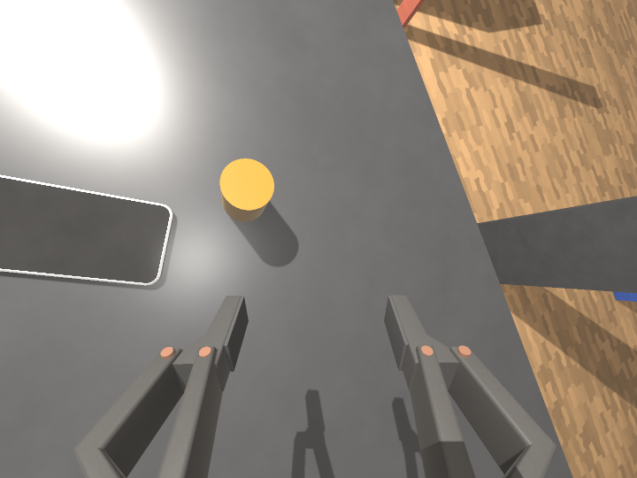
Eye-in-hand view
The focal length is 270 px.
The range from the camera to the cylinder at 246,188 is 8.8 inches.
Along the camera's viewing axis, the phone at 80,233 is 9.1 inches out.
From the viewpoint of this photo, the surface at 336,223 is 12.4 inches away.
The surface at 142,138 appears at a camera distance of 10.3 inches.
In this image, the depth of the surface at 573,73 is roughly 77.5 inches.
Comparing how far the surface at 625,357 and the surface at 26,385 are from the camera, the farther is the surface at 625,357.
